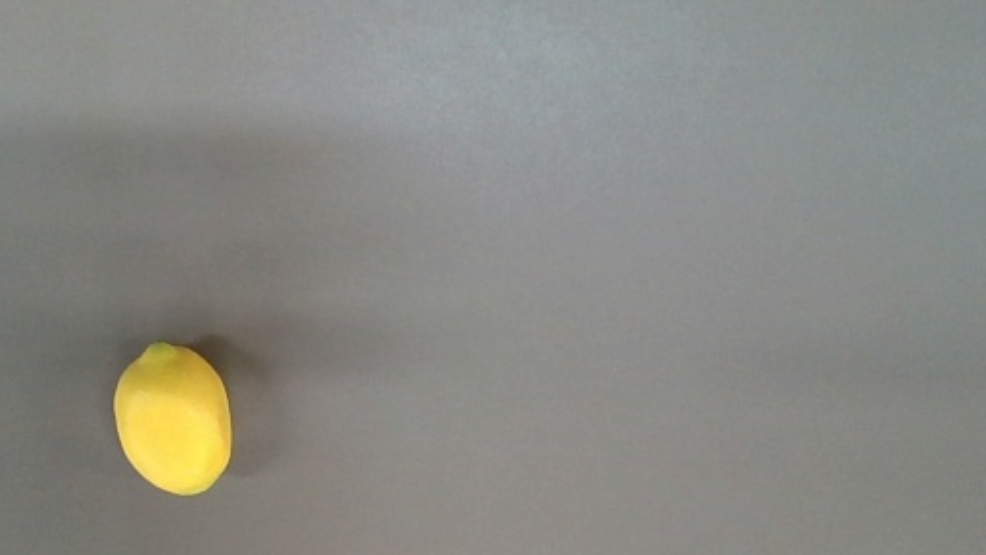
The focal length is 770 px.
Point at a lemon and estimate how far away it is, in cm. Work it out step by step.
Position in the image: (171, 416)
Edges: (171, 345), (171, 492)
Size in pixels = 492 - 345 = 147 px
Actual size ≈ 8.5 cm
Depth = focal length · actual size / size in pixels = 770 · 8.5 / 147 = 44.5 cm
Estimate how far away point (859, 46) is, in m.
0.422
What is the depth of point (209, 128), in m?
0.420
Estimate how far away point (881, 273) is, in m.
0.466
